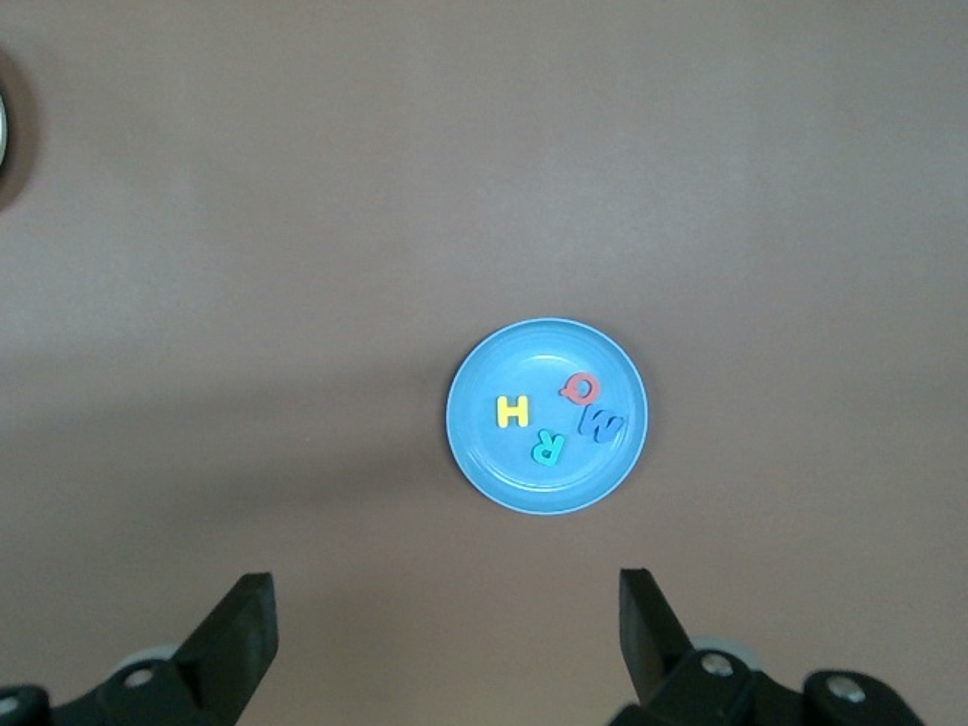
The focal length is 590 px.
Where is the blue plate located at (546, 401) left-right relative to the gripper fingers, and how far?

7.4 centimetres right or so.

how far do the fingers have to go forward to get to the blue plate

About 42.5 centimetres along the axis.

